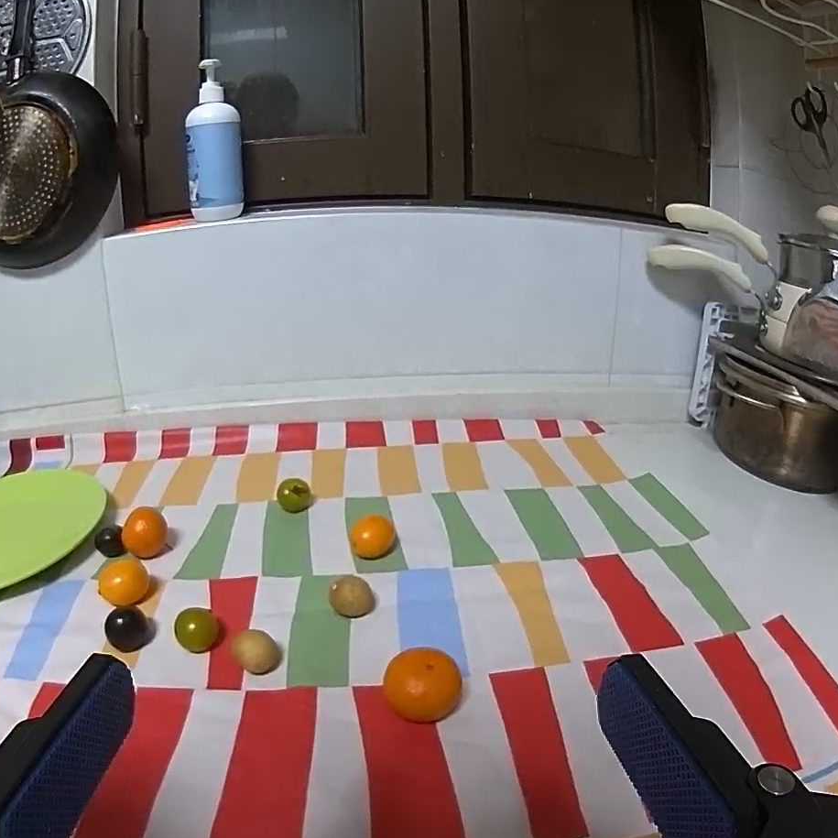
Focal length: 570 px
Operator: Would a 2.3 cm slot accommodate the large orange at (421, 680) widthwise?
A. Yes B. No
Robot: B
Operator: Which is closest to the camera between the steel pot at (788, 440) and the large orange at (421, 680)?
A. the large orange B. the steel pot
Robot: A
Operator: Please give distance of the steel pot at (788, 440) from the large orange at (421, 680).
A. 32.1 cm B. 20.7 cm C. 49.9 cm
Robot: C
